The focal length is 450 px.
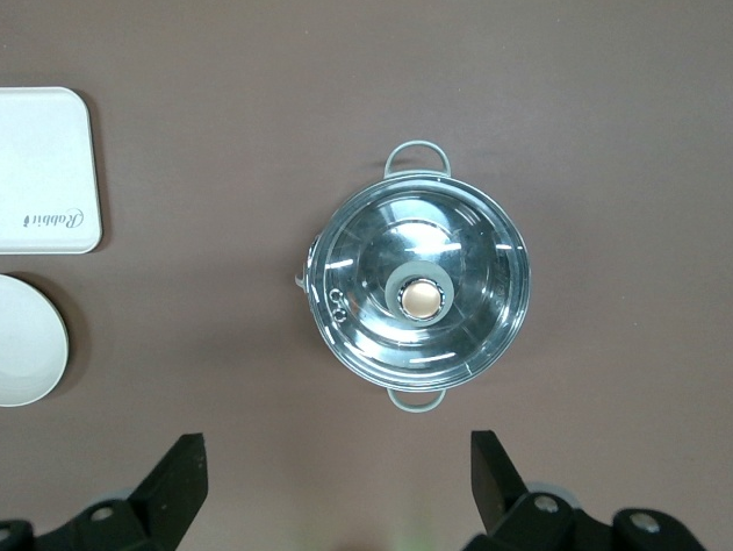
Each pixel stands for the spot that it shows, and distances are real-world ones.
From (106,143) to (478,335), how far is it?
0.55 m

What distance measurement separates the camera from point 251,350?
65.0cm

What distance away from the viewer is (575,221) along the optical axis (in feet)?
1.96

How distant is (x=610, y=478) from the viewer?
2.162 ft

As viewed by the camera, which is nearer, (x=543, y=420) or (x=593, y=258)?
(x=593, y=258)

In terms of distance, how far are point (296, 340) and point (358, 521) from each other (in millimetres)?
304

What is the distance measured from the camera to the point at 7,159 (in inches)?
24.07

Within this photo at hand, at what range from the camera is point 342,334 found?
0.51m

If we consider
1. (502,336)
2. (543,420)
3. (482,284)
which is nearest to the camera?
(502,336)

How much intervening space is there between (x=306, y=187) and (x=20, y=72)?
1.338ft

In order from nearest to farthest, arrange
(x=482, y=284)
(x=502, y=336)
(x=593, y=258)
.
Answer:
(x=502, y=336) < (x=482, y=284) < (x=593, y=258)

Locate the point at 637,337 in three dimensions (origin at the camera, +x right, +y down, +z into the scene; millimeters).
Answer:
(378, 87, 621)

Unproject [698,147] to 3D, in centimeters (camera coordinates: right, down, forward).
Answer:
(43.0, -16.6, 57.4)

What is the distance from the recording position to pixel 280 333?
643 millimetres

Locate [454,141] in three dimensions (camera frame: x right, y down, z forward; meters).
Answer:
(0.116, -0.176, 0.587)

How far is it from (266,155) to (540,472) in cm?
60.3

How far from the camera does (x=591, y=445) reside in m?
0.65

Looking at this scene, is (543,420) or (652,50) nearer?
(652,50)

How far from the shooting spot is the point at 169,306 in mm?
644

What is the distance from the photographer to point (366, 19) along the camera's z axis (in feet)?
1.85

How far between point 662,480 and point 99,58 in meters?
0.99

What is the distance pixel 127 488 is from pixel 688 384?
852mm

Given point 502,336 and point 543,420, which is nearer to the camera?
point 502,336
